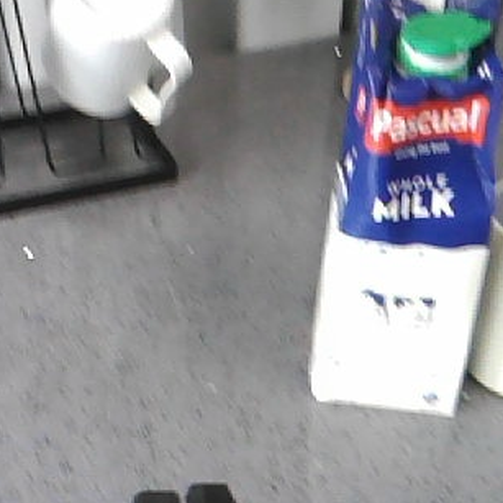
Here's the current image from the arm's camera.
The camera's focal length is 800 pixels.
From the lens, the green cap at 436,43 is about three hundred twenty-nine millimetres away.
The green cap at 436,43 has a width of thirty-one millimetres.
